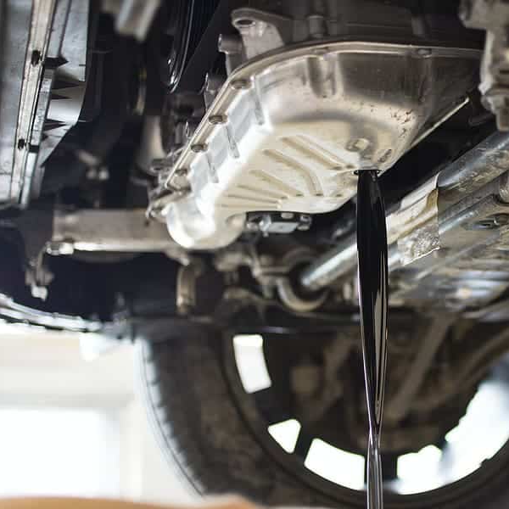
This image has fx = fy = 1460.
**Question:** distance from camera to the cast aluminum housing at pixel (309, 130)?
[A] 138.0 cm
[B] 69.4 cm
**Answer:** A

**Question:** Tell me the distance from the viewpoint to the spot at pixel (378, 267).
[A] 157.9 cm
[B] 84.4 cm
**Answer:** A

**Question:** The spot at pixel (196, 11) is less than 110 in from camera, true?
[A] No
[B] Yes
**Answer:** B

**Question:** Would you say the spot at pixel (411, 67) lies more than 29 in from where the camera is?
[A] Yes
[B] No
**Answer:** A

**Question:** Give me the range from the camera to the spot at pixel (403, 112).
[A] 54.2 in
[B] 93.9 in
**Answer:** A

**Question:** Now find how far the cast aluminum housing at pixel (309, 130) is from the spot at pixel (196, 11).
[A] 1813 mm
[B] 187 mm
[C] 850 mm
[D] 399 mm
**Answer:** B

